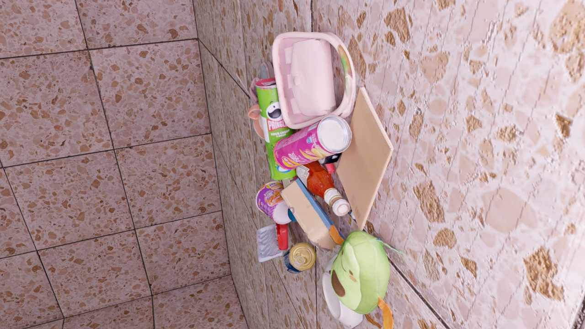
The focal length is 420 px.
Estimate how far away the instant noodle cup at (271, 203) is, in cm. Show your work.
Edge pixels: (270, 181), (281, 224)
True size parallel to the image plane ≈ 13.1 cm
Apparent size = sqrt((281 - 270)^2 + (224 - 181)^2) = 44 px
Distance = focal length * true size / apparent size = 420 * 13.1 / 44 = 125.0 cm
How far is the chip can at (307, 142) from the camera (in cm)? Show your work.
Edge pixels: (273, 156), (350, 129)
True size parallel to the image plane ≈ 16.1 cm
Apparent size = sqrt((350 - 273)^2 + (156 - 129)^2) = 82 px
Distance = focal length * true size / apparent size = 420 * 16.1 / 82 = 82.5 cm
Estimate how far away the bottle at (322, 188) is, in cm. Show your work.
Edge pixels: (303, 165), (345, 214)
True size parallel to the image plane ≈ 14.1 cm
Apparent size = sqrt((345 - 303)^2 + (214 - 165)^2) = 65 px
Distance = focal length * true size / apparent size = 420 * 14.1 / 65 = 91.1 cm
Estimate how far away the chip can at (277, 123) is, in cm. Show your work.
Edge pixels: (268, 77), (286, 179)
True size parallel to the image plane ≈ 23.8 cm
Apparent size = sqrt((286 - 268)^2 + (179 - 77)^2) = 104 px
Distance = focal length * true size / apparent size = 420 * 23.8 / 104 = 96.1 cm
